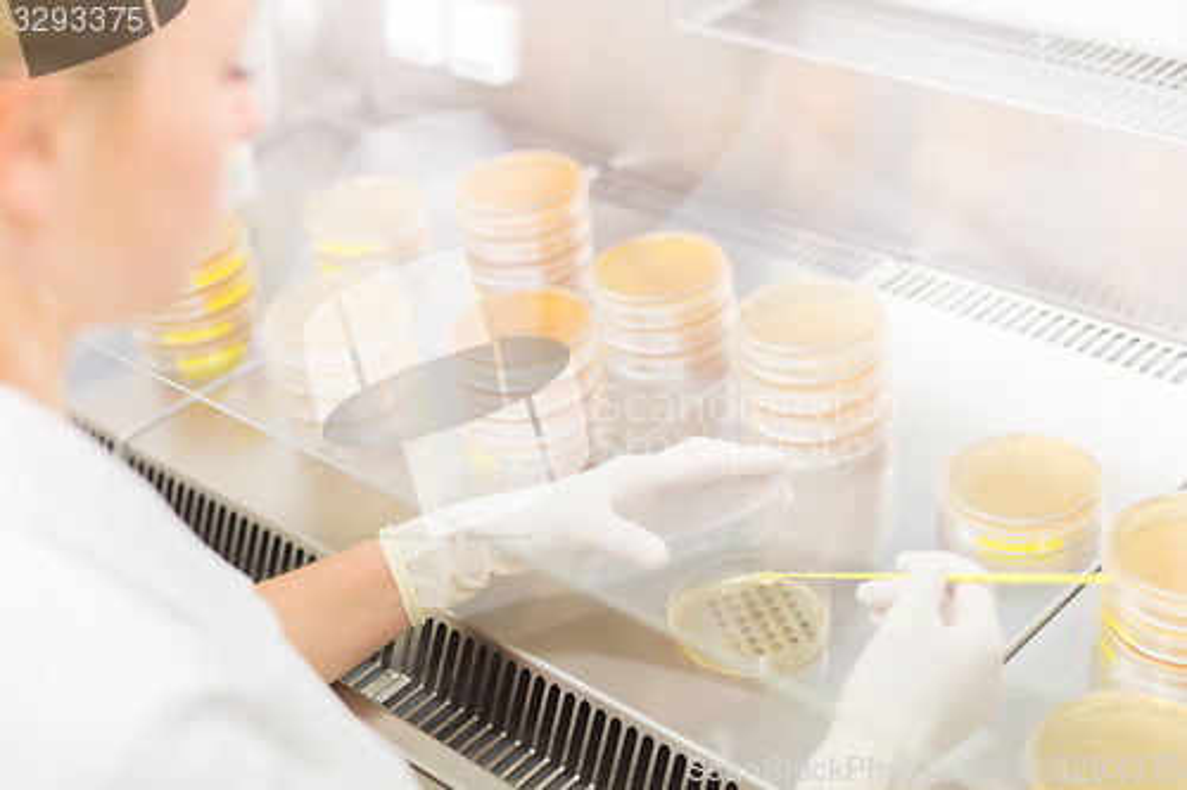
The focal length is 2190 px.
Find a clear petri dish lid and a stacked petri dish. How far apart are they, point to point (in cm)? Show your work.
Clear petri dish lid: pixel (1024, 485), depth ≈ 119.2 cm
Stacked petri dish: pixel (528, 383), depth ≈ 126.1 cm
Difference across the image ≈ 27.8 cm
Depth difference = 126.1 - 119.2 = 6.9 cm
Distance = √(difference across the image² + depth difference²) = √(27.8² + 6.9²) = 28.6 cm
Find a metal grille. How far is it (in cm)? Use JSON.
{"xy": [461, 682], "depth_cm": 127.0}
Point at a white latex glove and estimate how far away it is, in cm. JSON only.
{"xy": [551, 520], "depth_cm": 121.8}
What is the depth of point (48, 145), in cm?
88.5
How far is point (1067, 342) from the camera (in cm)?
136.7
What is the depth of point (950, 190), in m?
1.438
